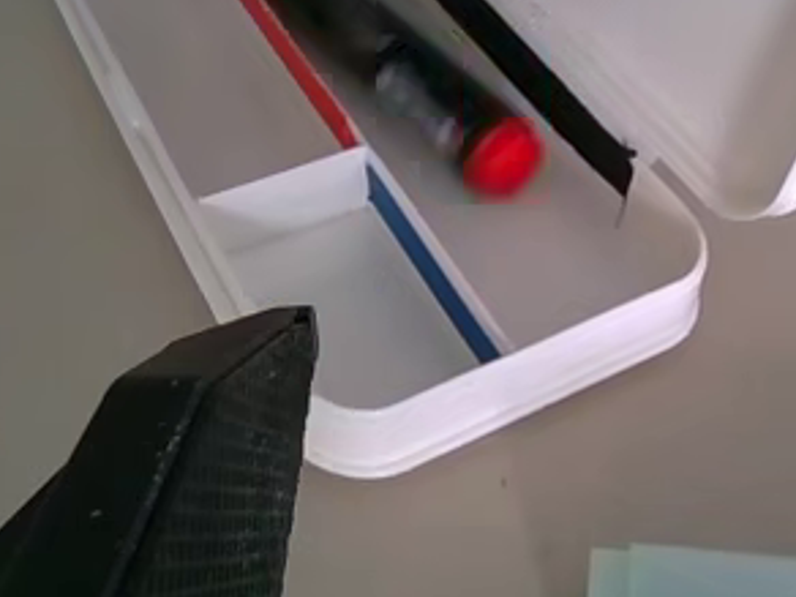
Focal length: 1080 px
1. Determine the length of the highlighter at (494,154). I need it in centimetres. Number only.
4.3
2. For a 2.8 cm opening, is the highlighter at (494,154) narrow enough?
Yes.
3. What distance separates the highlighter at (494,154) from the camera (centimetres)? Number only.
21.4
